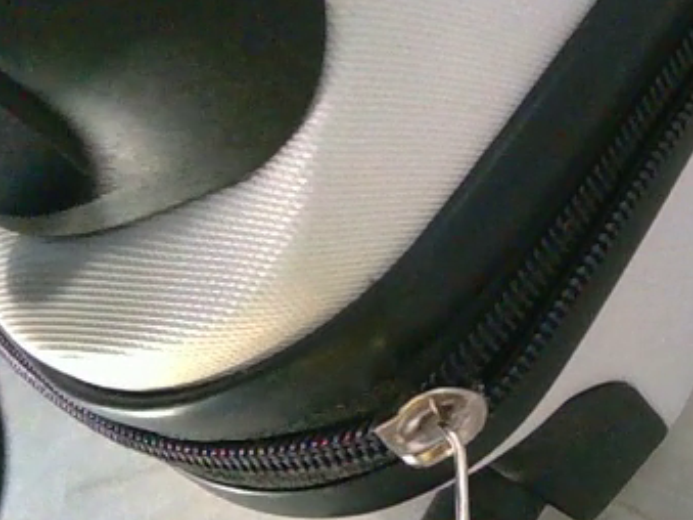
Depth check: is the point at (681, 267) in front of the point at (276, 162) from the camera's point of view? True or false?
Answer:
False.
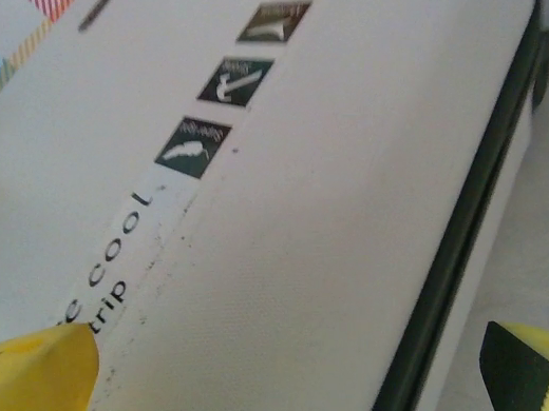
Depth check: is the point at (71, 240) in front of the point at (88, 37) from the camera's point of view? True or false?
Answer:
True.
